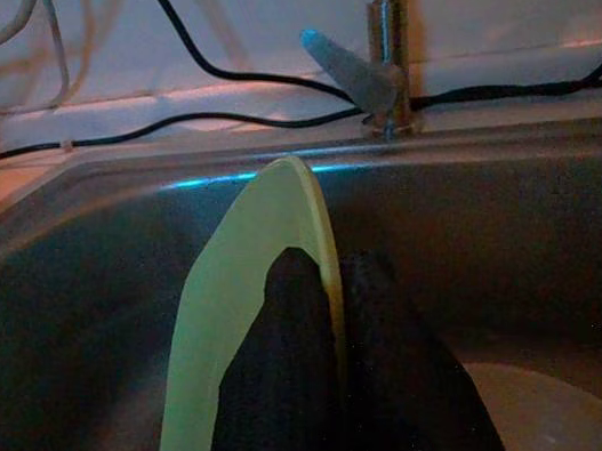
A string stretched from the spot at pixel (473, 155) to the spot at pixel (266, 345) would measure 27.1 centimetres.
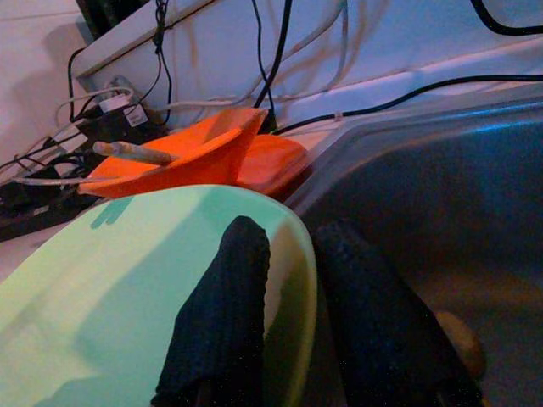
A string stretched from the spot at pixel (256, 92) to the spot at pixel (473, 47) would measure 27.2 centimetres.
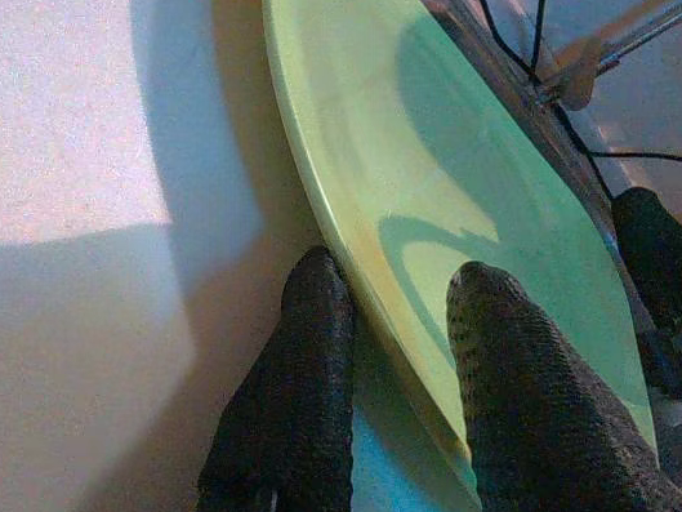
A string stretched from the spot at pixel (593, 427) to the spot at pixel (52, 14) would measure 10.7 centimetres.
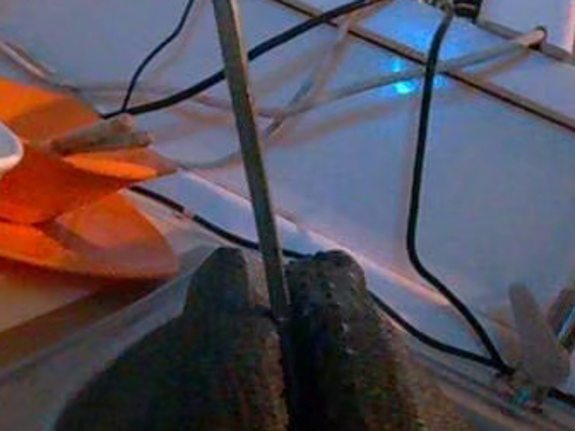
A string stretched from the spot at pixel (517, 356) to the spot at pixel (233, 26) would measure 53.4 centimetres.
